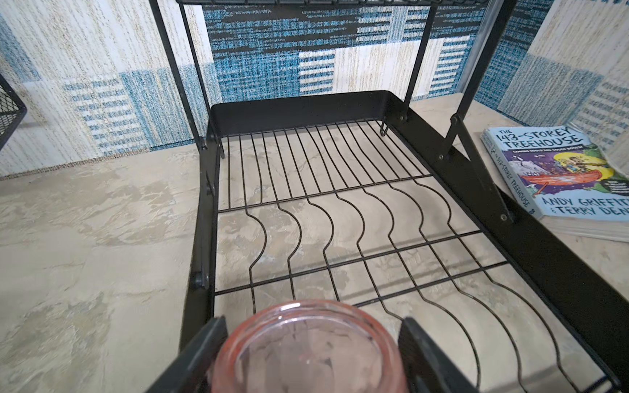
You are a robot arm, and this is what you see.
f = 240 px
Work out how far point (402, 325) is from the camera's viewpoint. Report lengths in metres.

About 0.085 m

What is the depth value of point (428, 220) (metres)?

About 0.284 m

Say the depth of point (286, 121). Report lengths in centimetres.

About 38.9 cm

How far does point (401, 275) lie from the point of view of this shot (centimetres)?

About 23.5 cm

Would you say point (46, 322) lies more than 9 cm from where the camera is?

Yep

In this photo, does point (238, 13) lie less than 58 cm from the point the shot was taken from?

Yep

